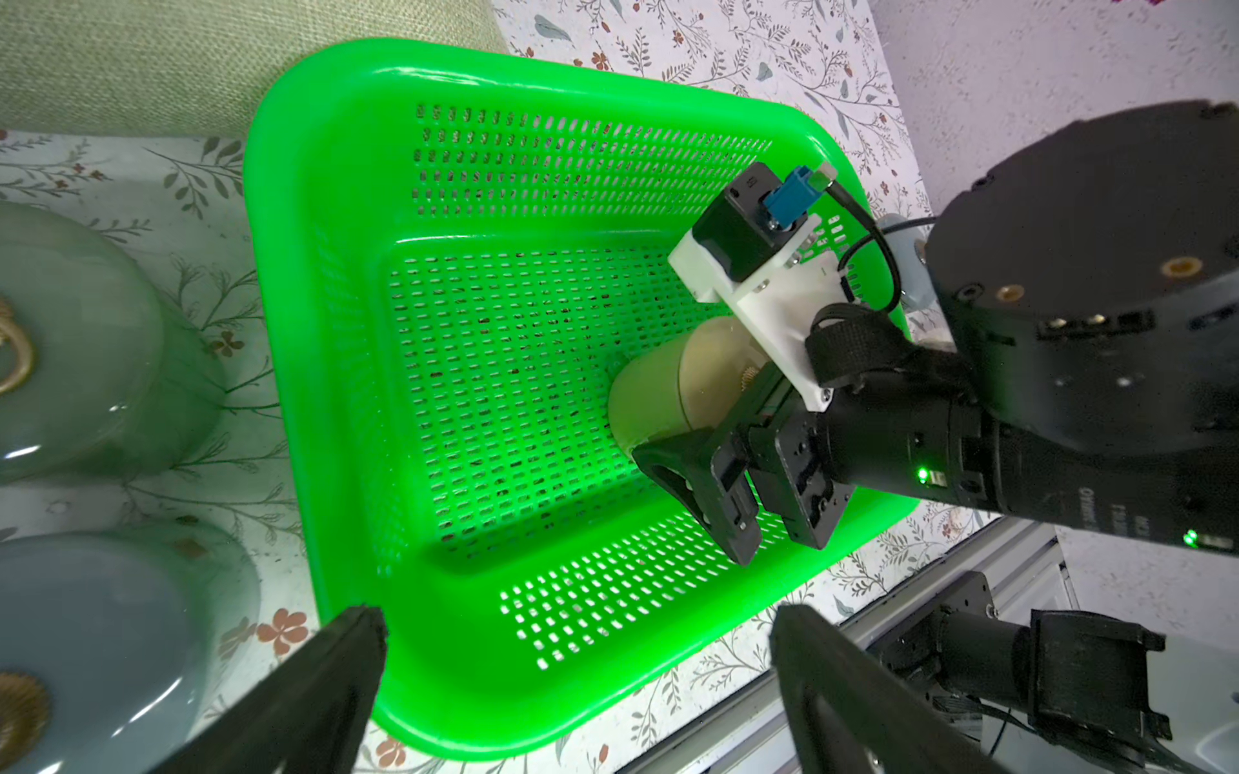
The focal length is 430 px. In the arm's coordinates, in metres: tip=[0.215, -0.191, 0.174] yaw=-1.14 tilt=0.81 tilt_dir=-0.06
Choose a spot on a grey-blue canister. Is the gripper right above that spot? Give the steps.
Grey-blue canister: pixel (101, 644)
Spot straight below the gripper: (463, 546)
Offset right in the image ≈ -0.111 m
Offset up in the image ≈ -0.012 m
Image right, in the arm's axes = (cos(yaw), sin(yaw)) = (cos(-1.14), sin(-1.14)) = (0.418, -0.909)
Image up, in the arm's axes = (-sin(yaw), cos(yaw)) = (0.909, 0.418)
Move = offset right * image right + offset up * image up = -0.111 * (0.418, -0.909) + (-0.012) * (0.909, 0.418) = (-0.057, 0.096) m
Goal = tip + move = (0.215, -0.191) + (-0.057, 0.096) = (0.158, -0.095) m
Distance to move = sqrt((-0.057)^2 + 0.096^2) = 0.112 m
Lined up (within 0.02 m)? 0.112 >= 0.02, so no
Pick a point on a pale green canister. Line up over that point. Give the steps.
Pale green canister: pixel (82, 348)
Spot straight below the gripper: (463, 546)
Offset right in the image ≈ -0.128 m
Offset up in the image ≈ 0.067 m
Image right, in the arm's axes = (cos(yaw), sin(yaw)) = (cos(-1.14), sin(-1.14)) = (0.418, -0.909)
Image up, in the arm's axes = (-sin(yaw), cos(yaw)) = (0.909, 0.418)
Move = offset right * image right + offset up * image up = -0.128 * (0.418, -0.909) + 0.067 * (0.909, 0.418) = (0.007, 0.144) m
Goal = tip + move = (0.215, -0.191) + (0.007, 0.144) = (0.222, -0.047) m
Distance to move = sqrt(0.007^2 + 0.144^2) = 0.144 m
Already lined up (within 0.02 m)? 0.144 >= 0.02, so no
